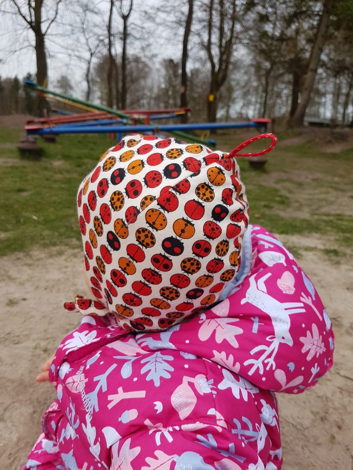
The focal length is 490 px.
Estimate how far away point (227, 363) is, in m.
0.471
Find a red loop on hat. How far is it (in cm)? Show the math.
Location: (250, 141)
Edge pixels: (227, 155), (277, 138)
Apparent size = √((277 − 227)² + (155 − 138)²) = 53 px
Actual size ≈ 5.1 cm
Distance from the camera = focal length × actual size ÷ apparent size = 490 × 5.1 ÷ 53 = 47.2 cm
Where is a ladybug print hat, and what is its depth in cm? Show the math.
Location: (160, 230)
Edge pixels: (129, 330), (186, 144)
Apparent size = √((186 − 129)² + (330 − 144)²) = 195 px
Actual size ≈ 18.8 cm
Distance from the camera = focal length × actual size ÷ apparent size = 490 × 18.8 ÷ 195 = 47.2 cm
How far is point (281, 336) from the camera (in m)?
0.481
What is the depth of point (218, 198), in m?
0.459
